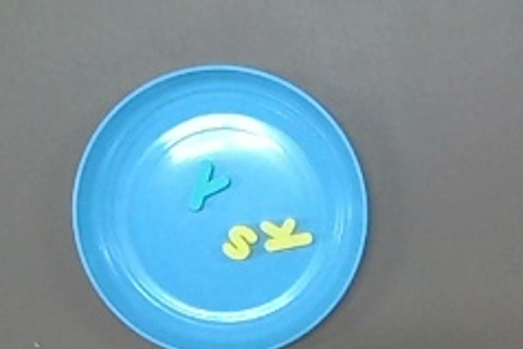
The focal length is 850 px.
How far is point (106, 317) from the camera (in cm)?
60.1
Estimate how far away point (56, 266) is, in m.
0.597
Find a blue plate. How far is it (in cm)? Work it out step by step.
Position in the image: (218, 187)
Edge pixels: (73, 212), (365, 212)
Span in the image = 365 - 73 = 292 px
True span: about 19.6 cm
Distance from the camera = focal length * true span / span in the image = 850 * 19.6 / 292 = 57.1 cm
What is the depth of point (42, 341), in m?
0.603
